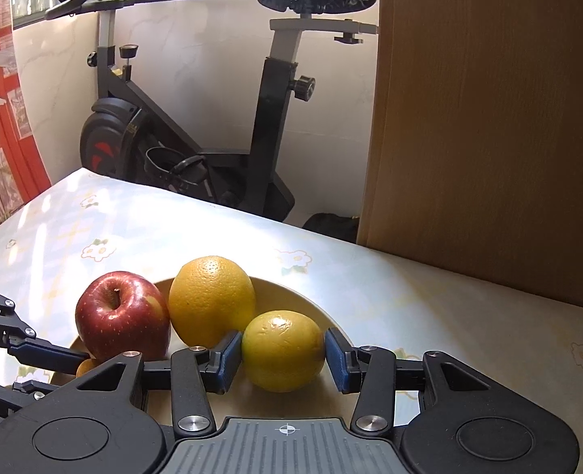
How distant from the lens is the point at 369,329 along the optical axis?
0.675 ft

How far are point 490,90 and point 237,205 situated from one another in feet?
2.251

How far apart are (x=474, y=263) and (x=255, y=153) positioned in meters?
0.539

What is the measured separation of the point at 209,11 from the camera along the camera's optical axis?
29.75 inches

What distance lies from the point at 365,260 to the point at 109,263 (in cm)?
24.9

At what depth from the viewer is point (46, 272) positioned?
9.88 inches

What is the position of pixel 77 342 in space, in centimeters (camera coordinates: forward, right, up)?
(16.0, -14.7, -6.9)

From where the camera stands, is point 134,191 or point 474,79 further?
point 134,191

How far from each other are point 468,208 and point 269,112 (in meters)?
0.482

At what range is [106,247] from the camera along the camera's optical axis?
283 mm

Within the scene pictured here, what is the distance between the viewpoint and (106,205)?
1.178 feet

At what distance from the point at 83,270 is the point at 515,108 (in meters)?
0.416

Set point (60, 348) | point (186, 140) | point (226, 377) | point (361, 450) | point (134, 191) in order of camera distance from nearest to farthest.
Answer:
point (361, 450), point (226, 377), point (60, 348), point (134, 191), point (186, 140)

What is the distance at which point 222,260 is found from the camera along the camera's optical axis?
180mm

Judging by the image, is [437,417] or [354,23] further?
[354,23]

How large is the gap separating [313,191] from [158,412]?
3.054 feet

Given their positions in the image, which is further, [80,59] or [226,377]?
[80,59]

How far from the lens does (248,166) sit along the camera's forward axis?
0.714 m

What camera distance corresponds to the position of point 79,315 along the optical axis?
0.467 ft

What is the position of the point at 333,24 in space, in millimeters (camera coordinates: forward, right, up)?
(450, 77, 390)

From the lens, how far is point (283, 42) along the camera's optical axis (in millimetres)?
506

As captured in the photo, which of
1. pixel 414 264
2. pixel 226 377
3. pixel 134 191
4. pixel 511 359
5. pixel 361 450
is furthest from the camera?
pixel 134 191

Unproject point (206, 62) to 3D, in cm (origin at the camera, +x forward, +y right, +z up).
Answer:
(87.7, -28.2, 59.6)
